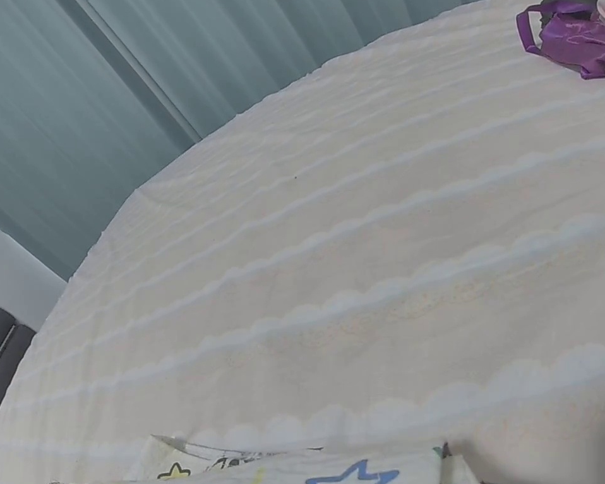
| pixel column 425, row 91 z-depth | 40.2 cm |
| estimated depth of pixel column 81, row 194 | 165.9 cm |
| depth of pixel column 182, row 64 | 129.5 cm |
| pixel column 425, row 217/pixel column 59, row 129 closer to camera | pixel column 425, row 217 |
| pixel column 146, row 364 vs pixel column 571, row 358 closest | pixel column 571, row 358 |
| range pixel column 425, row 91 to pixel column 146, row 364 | 44.6 cm |
